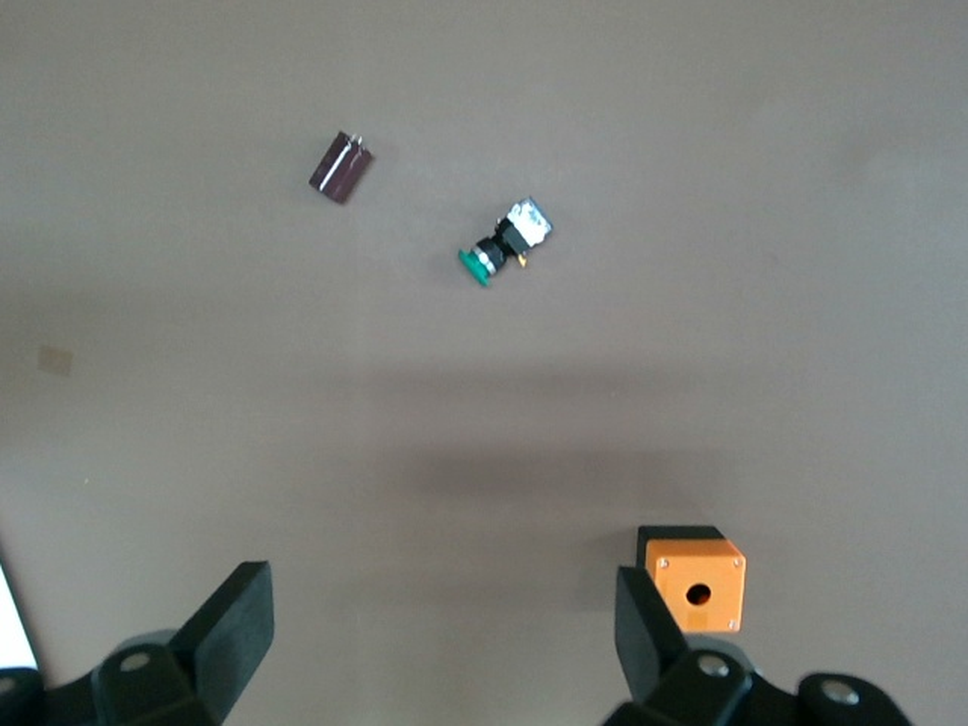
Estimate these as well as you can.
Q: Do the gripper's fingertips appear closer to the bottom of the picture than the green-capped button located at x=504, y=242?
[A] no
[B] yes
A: B
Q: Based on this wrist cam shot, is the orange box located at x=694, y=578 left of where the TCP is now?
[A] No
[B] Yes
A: A
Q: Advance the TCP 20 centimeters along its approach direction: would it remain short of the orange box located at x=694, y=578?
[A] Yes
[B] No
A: A
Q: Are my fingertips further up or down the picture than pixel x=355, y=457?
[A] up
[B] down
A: B
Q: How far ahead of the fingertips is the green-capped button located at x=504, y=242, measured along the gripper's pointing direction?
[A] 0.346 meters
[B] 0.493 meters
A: A
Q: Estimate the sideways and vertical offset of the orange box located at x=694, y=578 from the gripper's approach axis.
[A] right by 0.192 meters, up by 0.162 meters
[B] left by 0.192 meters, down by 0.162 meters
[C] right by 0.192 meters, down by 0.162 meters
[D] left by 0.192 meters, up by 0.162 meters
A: C
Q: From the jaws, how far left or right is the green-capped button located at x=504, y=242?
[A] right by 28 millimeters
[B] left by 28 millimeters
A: A
